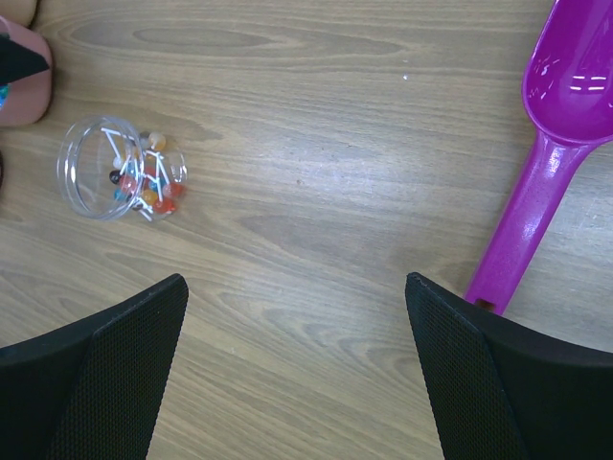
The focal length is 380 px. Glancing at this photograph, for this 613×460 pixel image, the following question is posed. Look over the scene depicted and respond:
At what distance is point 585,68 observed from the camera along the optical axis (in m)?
0.191

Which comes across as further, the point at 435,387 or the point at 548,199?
the point at 548,199

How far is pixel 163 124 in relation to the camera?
34.2cm

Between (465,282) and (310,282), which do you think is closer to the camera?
(465,282)

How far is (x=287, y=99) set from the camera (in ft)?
0.946

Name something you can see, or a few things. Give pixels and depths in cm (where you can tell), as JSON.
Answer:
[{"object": "small clear jar", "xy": [115, 167]}, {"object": "magenta scoop", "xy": [556, 134], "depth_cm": 18.1}]

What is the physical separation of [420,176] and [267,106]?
5.21 inches

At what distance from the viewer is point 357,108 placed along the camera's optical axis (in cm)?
26.5

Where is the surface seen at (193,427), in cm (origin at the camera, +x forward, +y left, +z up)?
(32.9, 10.2, -17.3)

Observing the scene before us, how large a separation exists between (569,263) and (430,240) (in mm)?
78

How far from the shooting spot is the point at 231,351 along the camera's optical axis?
311mm

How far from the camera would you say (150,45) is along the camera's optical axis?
34.8cm

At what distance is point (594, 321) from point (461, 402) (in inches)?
6.52

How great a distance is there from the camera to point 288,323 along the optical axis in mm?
289

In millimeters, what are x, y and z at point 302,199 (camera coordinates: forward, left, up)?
(284, 5, 24)

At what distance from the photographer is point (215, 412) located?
0.319m

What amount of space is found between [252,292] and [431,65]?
0.687 feet

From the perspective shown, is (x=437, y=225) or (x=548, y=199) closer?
(x=548, y=199)
